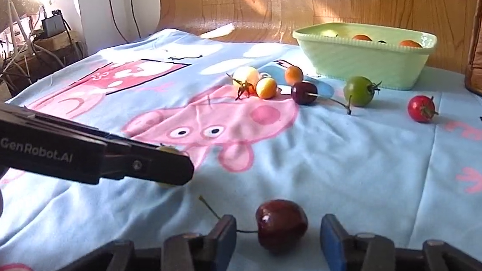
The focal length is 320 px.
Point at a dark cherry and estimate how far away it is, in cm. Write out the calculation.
Pixel: (283, 220)
Edges: (257, 228), (308, 223)
Size in pixels = sqrt((308 - 257)**2 + (228 - 223)**2) = 51 px
Physical size ~ 2.4 cm
Depth = focal length * physical size / size in pixels = 320 * 2.4 / 51 = 15.1 cm
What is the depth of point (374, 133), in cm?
25.2
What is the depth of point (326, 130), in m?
0.261
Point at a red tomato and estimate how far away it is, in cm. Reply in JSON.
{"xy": [420, 107], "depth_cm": 25.8}
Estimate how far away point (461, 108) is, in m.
0.293
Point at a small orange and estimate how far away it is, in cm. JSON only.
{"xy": [266, 87], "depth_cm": 31.9}
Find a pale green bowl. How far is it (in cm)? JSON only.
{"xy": [330, 47], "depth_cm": 34.8}
